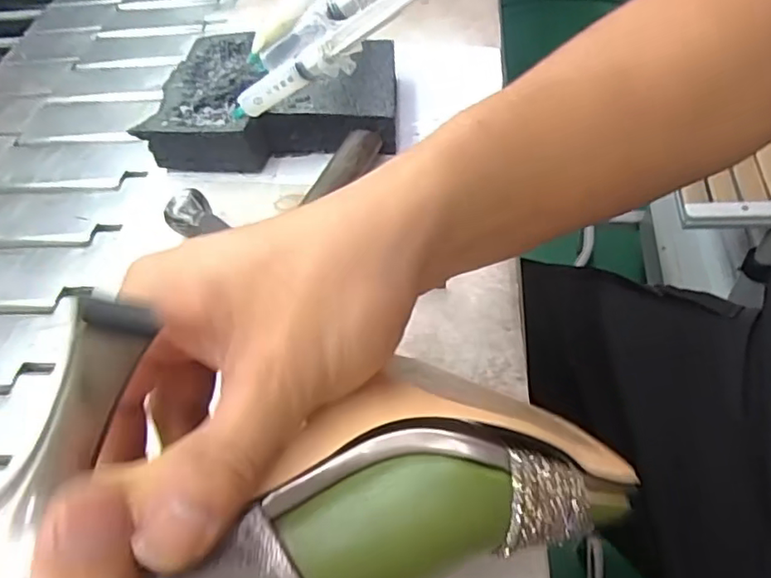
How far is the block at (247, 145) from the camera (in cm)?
41.7
